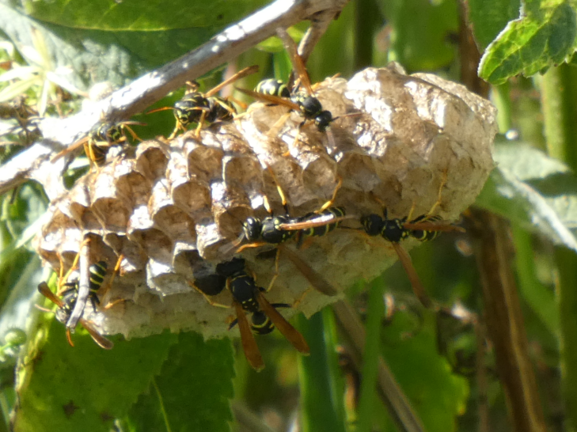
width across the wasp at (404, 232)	0.6 inches
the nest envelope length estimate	2.5 inches
